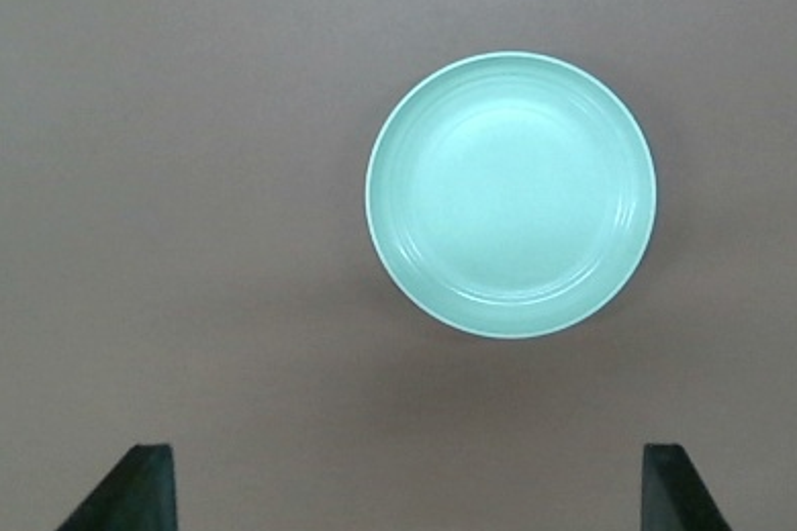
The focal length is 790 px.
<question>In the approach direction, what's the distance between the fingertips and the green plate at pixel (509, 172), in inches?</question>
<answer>15.7 in.</answer>
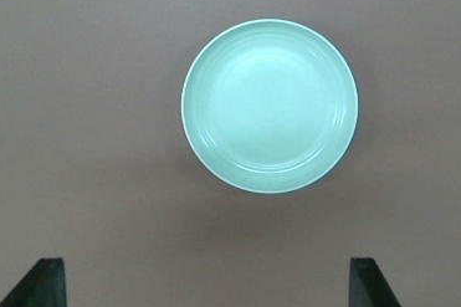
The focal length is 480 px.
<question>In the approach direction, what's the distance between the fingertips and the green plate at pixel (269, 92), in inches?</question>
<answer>15.7 in.</answer>
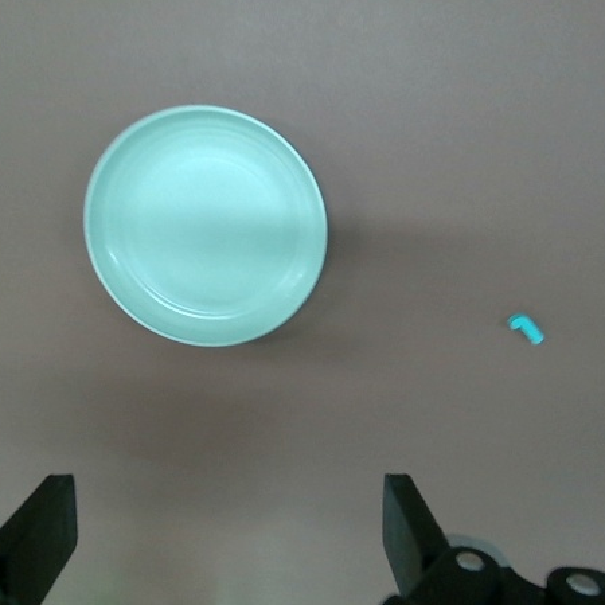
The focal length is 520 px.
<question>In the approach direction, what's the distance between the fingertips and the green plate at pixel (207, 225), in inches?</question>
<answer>11.3 in.</answer>
